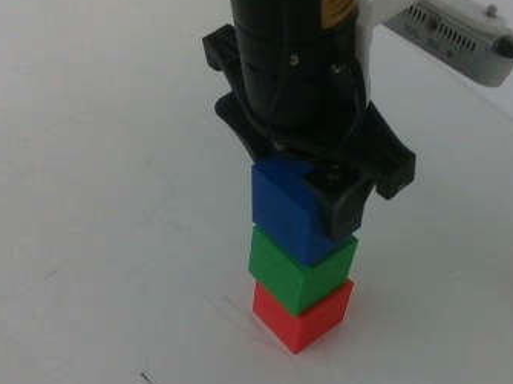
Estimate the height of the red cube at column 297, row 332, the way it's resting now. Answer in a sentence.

Its top is 0.046 m up.

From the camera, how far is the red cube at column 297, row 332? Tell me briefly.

Approximately 0.490 m.

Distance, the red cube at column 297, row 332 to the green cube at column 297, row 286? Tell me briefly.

Looks like 0.053 m.

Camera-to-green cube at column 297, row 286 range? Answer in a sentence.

I'd say 0.449 m.

